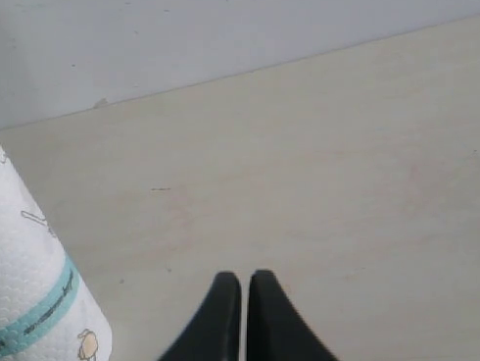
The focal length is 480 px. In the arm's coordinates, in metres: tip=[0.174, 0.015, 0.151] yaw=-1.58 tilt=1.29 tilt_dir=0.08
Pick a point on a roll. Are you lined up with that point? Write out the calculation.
Roll: at (5, 295)
Going straight down, the gripper lands: below the picture
Error right in the picture ≈ -0.153 m
Error up in the picture ≈ 0.093 m
Picture right, in the arm's axes = (cos(yaw), sin(yaw)) = (cos(-1.58), sin(-1.58)) = (-0.009, -1.000)
Picture up, in the arm's axes = (-sin(yaw), cos(yaw)) = (1.000, -0.009)
Move = error right × picture right + error up × picture up = -0.153 × (-0.009, -1.000) + 0.093 × (1.000, -0.009) = (0.094, 0.152) m
Target = tip + move = (0.174, 0.015) + (0.094, 0.152) = (0.268, 0.167) m
Distance to move = √(0.094² + 0.152²) = 0.179 m
Lined up (within 0.02 m)? 0.179 ≥ 0.02, so no
